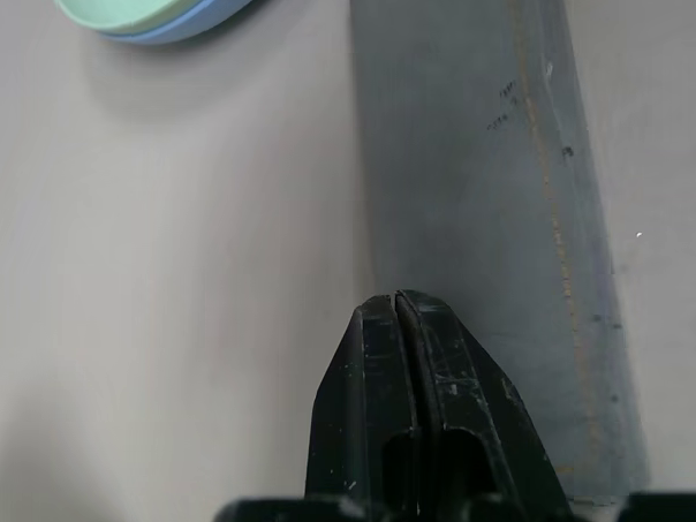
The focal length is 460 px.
### Along the viewing direction, how far away is point (648, 254)?
1. 4 inches 2. 8 inches
1.

### So which is further, point (671, 131) or point (386, 413)?
1. point (386, 413) 2. point (671, 131)
2.

### Quick one: depth of point (424, 45)?
1. 9 inches 2. 14 inches 3. 5 inches 4. 7 inches
3.

### What is the distance between the camera and point (591, 386)?
1. 6 inches 2. 3 inches 3. 2 inches
2.

### Checking: how far is point (455, 169) from my camera right now?
1. 4 inches 2. 13 inches 3. 7 inches 4. 2 inches
1.

### Depth reading at point (435, 50)?
1. 7 inches 2. 4 inches
2.

### Judging from the image, how far is point (591, 386) from point (435, 50)?
1. 3 inches 2. 5 inches
1.

